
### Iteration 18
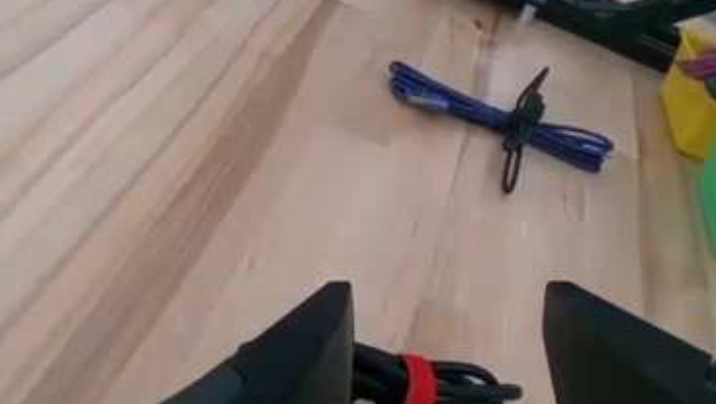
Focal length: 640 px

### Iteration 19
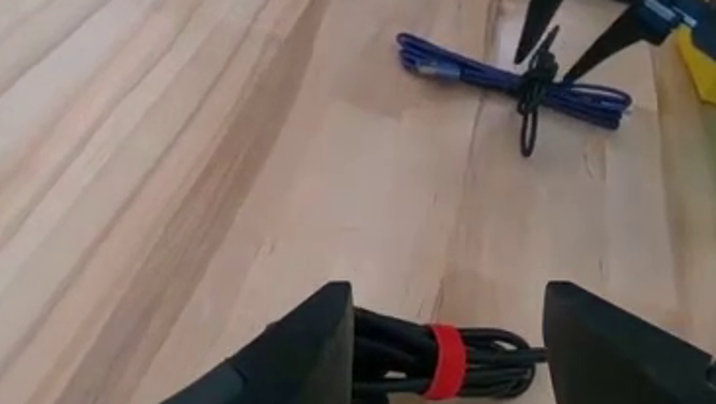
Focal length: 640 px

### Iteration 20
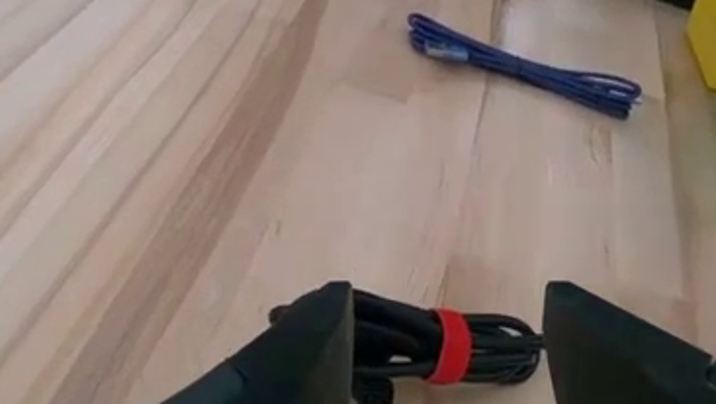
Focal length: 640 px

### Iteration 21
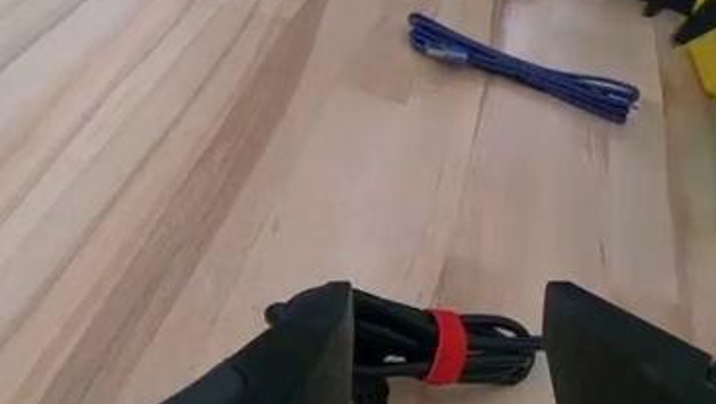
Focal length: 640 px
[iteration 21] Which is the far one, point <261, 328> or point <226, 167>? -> point <226, 167>
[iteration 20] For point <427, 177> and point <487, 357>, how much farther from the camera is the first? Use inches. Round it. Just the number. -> 4
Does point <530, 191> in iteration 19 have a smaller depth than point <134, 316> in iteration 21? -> No
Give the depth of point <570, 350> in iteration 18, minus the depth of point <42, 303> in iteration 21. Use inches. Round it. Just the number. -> -7
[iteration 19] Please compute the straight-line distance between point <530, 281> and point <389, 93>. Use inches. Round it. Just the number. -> 6
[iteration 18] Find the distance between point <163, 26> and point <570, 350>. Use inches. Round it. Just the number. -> 16
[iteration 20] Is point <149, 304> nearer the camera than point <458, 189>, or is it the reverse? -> point <149, 304>
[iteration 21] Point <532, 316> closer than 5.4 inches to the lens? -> No
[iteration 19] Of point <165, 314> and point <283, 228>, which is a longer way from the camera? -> point <283, 228>
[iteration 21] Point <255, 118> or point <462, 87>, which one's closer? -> point <255, 118>
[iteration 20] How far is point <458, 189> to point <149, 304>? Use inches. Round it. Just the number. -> 7
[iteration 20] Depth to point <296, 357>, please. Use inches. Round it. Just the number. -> 3
